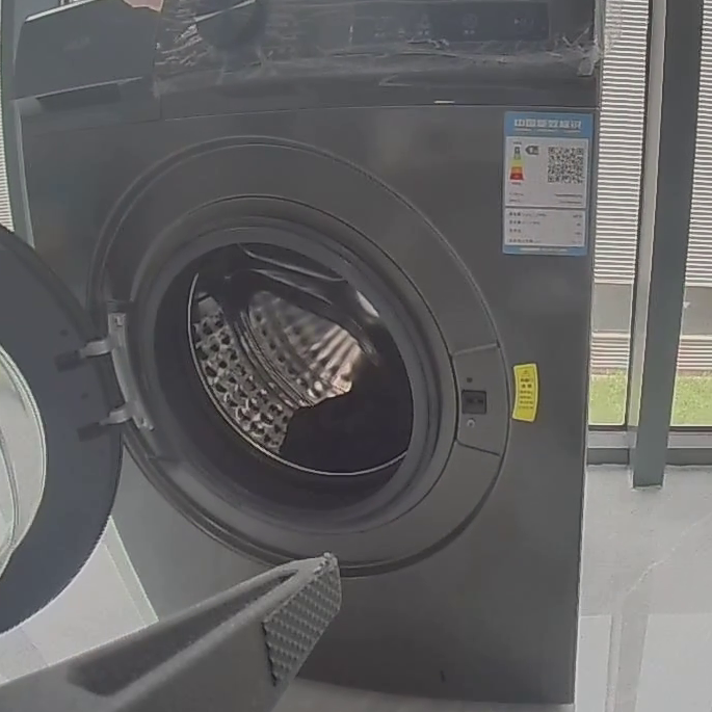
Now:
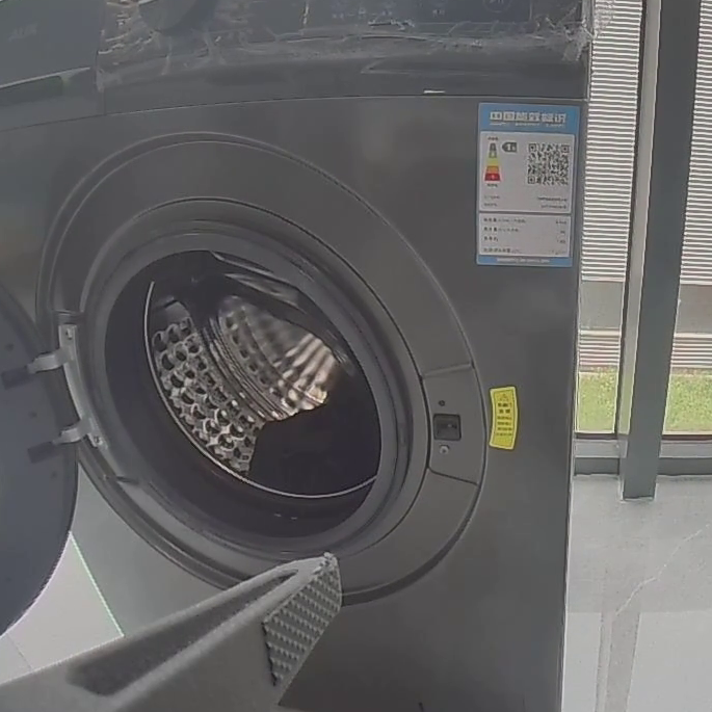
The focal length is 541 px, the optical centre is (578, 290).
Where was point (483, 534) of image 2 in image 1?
[505, 502]
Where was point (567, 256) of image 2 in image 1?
[582, 246]
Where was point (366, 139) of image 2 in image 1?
[404, 143]
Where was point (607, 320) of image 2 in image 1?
[617, 322]
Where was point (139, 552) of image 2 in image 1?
[177, 528]
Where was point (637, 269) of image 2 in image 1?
[645, 271]
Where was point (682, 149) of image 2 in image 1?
[688, 149]
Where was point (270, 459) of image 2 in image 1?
[302, 441]
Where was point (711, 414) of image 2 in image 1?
out of view
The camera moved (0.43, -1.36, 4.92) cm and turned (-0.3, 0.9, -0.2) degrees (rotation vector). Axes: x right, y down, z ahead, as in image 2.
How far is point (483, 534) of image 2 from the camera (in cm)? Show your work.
In image 1: (505, 502)
Lens distortion: too large to triangulate
Estimated depth ≈ 44.0 cm
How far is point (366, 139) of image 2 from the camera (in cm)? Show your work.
In image 1: (404, 143)
Lens distortion: too large to triangulate
Estimated depth ≈ 34.3 cm
